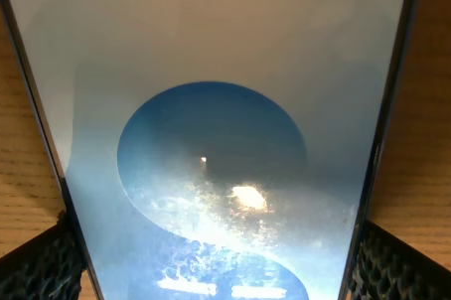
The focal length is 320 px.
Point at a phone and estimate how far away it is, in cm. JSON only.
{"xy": [210, 52], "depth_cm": 6.3}
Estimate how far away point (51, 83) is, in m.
0.067
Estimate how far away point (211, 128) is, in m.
0.070
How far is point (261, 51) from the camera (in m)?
0.062
